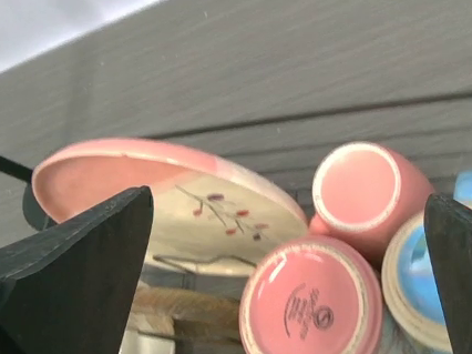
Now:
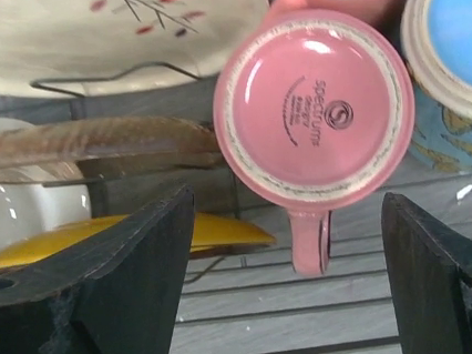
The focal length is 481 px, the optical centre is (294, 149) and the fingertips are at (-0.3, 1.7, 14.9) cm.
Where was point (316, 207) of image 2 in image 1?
out of view
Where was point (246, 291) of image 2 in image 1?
out of view
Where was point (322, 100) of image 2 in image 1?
[314, 304]
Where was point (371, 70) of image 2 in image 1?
[351, 287]
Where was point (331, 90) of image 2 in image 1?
[322, 297]
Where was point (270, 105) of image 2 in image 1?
[277, 302]
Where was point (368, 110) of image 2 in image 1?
[344, 317]
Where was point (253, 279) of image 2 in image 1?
out of view
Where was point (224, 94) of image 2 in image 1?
[248, 288]
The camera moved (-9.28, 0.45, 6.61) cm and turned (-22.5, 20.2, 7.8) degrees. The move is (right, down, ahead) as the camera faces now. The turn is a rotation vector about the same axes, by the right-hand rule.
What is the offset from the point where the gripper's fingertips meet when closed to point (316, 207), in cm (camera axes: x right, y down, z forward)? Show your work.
In image 1: out of view, so can't triangulate
Estimated depth ≈ 20.3 cm
Right of the camera = (x - centre x) × depth / focal length = (316 - 294) × 20.3 / 481 = 0.9 cm
Down from the camera = (y - centre y) × depth / focal length = (207 - 149) × 20.3 / 481 = 2.4 cm
From the fingertips = (right, down, depth) - fingertips = (0.9, 2.4, 20.3) - (-0.3, 1.7, 14.9) = (1.2, 0.7, 5.4) cm
Would the fingertips close on that exact spot? no
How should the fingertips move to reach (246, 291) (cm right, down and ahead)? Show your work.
In image 1: out of view, so can't triangulate
Estimated depth ≈ 34.3 cm
Right of the camera = (x - centre x) × depth / focal length = (246 - 294) × 34.3 / 481 = -3.4 cm
Down from the camera = (y - centre y) × depth / focal length = (291 - 149) × 34.3 / 481 = 10.1 cm
From the fingertips = (right, down, depth) - fingertips = (-3.4, 10.1, 34.3) - (-0.3, 1.7, 14.9) = (-3.1, 8.4, 19.4) cm
Would the fingertips close on that exact spot? no
